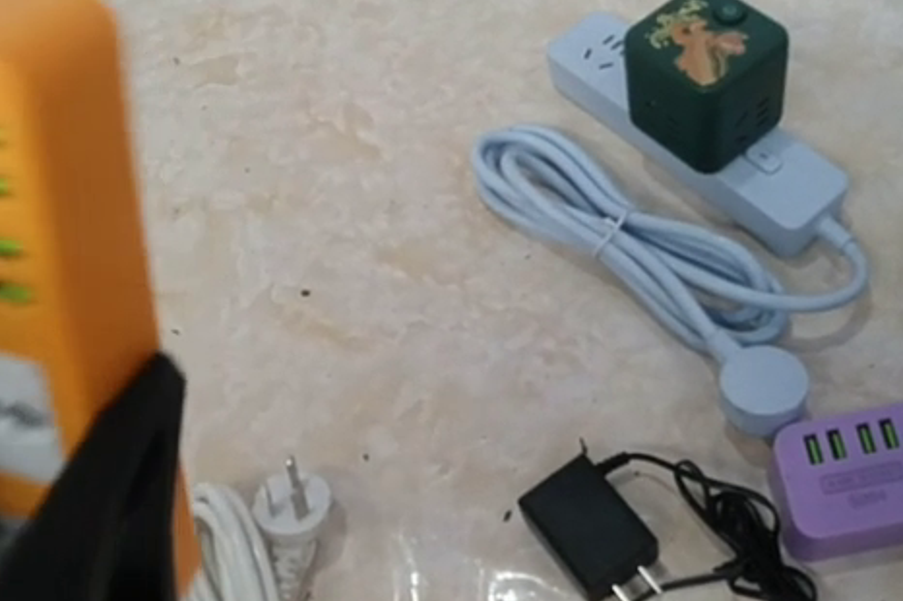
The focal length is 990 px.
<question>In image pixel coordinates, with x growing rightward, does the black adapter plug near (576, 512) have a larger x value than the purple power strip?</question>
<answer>No</answer>
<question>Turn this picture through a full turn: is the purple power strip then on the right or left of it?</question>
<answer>Right</answer>
